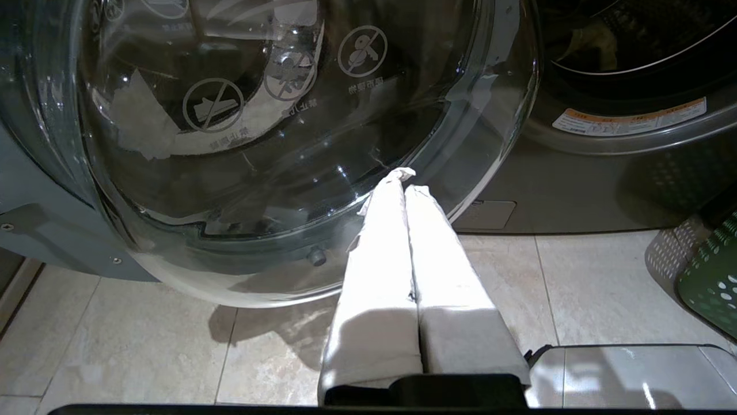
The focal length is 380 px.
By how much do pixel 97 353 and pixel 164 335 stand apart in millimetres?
132

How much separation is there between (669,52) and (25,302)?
4.463ft

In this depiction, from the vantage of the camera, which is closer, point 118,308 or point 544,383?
point 544,383

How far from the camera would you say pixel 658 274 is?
0.816 meters

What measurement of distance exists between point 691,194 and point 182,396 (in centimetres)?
108.0

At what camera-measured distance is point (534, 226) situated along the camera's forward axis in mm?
837

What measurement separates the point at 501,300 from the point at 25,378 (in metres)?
0.958

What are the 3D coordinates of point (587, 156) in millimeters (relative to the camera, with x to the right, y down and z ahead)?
(382, -96, 654)

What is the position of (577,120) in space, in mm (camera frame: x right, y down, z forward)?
(350, -153, 627)

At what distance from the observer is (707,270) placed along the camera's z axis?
2.281 ft

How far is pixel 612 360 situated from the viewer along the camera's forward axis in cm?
48.8

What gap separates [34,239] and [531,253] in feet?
2.791

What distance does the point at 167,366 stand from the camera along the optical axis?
73.0cm

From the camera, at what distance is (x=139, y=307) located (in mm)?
799

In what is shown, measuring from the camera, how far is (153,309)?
0.795m

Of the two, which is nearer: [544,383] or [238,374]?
[544,383]

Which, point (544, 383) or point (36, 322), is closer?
point (544, 383)

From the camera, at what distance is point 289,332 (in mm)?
763

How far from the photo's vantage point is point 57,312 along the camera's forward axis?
79.6 centimetres

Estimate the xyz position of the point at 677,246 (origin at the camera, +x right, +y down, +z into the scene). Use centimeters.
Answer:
(70.4, 8.0, 85.0)

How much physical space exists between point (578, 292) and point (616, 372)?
1.146ft
